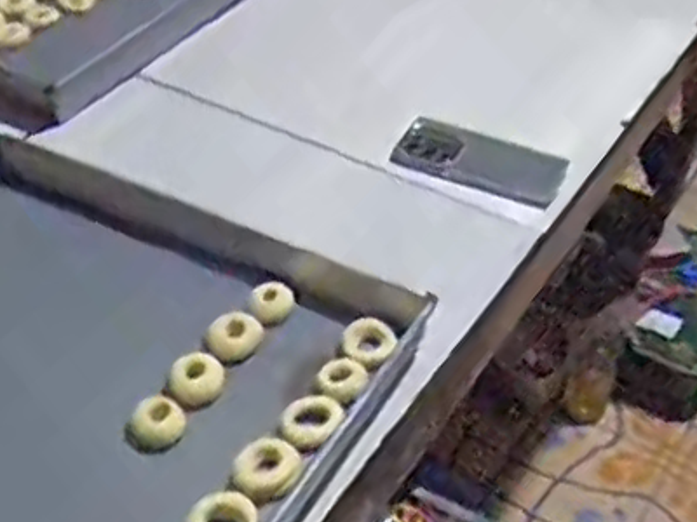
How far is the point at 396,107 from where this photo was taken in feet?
5.712

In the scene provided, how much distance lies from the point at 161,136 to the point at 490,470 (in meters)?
0.997

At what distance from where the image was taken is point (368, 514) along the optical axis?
818 mm

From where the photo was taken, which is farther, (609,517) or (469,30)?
(609,517)

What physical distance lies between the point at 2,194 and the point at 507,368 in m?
1.313

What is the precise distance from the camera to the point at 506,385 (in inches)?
76.45

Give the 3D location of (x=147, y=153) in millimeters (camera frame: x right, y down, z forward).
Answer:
(-224, -120, 1093)

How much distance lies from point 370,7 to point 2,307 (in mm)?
974

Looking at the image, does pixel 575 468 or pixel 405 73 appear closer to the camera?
pixel 405 73

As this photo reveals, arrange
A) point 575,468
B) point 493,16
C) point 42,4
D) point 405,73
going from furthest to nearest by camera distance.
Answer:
point 575,468
point 405,73
point 493,16
point 42,4

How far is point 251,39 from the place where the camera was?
5.756 feet

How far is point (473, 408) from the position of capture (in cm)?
188.2

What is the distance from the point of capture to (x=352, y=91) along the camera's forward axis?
1.754m

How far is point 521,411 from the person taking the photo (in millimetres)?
1933

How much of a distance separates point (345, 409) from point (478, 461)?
1.129m

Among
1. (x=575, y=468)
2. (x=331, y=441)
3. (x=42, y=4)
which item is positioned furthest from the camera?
(x=575, y=468)

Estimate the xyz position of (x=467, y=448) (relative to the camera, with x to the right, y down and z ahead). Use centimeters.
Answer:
(21.7, 34.2, 181.5)

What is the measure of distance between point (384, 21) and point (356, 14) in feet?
0.163

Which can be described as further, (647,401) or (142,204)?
(647,401)

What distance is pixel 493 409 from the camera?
1.917m

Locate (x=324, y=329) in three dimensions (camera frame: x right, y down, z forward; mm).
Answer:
(-20, 57, 819)

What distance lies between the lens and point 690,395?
2.040 m

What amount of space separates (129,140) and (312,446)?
513 mm
